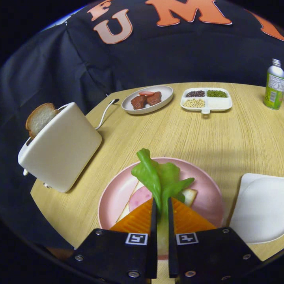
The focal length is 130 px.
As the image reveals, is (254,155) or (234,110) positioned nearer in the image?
(254,155)

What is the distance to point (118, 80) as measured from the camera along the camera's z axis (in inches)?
34.86

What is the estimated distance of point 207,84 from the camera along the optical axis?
467 millimetres

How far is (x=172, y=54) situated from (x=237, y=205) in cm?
74.6

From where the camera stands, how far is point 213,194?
0.516 feet

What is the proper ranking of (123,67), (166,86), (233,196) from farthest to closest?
(123,67) > (166,86) > (233,196)

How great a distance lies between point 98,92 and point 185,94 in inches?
30.42

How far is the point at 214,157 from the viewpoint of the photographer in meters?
0.222

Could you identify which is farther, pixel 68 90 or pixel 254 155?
pixel 68 90

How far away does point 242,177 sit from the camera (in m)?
0.169

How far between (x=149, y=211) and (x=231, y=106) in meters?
0.351

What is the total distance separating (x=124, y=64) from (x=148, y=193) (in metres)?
0.883

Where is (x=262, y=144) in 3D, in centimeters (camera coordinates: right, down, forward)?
(25.3, 0.4, 18.5)

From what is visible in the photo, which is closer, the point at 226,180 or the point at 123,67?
the point at 226,180

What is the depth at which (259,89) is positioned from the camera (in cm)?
32.3

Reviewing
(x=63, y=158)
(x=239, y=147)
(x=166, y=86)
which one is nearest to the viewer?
(x=239, y=147)

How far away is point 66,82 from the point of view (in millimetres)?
762

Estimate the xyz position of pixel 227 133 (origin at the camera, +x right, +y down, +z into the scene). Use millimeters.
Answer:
(193, -24, 247)

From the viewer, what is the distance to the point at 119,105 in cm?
56.4

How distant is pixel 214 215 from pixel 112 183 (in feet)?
0.618

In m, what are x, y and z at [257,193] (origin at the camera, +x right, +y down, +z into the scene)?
(0.175, 0.092, 0.124)

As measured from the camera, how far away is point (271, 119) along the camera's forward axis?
209 mm

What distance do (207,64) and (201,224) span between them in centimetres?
70.4
